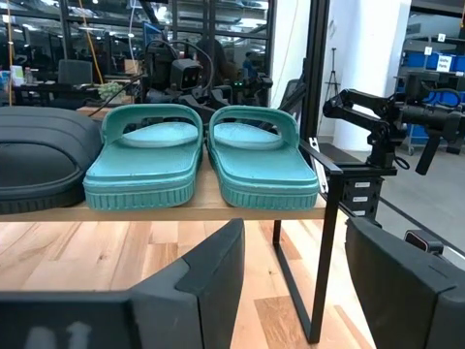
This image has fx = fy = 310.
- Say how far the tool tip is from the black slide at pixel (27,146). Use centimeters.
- 24.4 centimeters
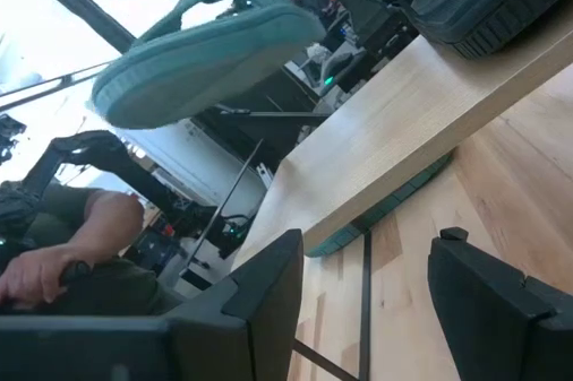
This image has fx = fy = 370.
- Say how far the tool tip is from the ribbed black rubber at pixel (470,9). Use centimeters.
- 15.3 centimeters
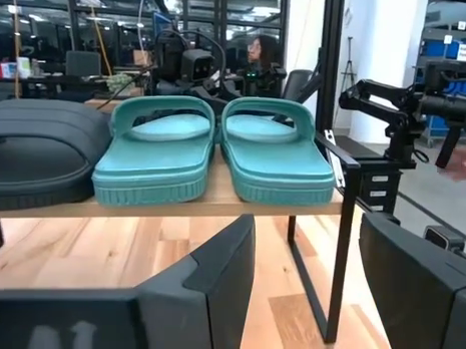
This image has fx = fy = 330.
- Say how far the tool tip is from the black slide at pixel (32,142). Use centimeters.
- 24.3 centimeters
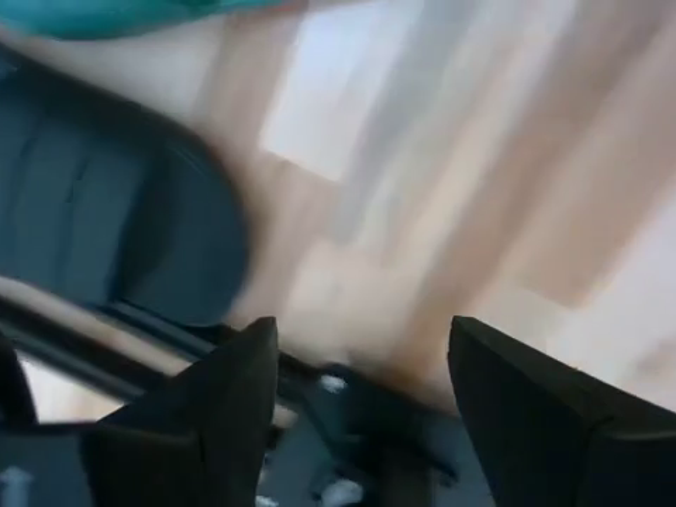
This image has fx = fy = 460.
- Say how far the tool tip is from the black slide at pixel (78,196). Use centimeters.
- 15.0 centimeters
